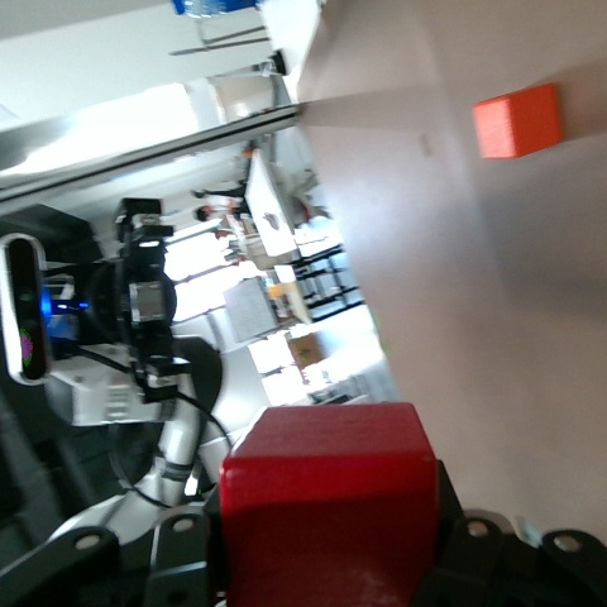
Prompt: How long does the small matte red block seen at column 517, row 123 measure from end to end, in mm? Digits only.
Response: 67

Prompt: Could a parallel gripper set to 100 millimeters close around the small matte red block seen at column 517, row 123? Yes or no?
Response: Yes.

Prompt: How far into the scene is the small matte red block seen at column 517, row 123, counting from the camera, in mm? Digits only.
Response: 384

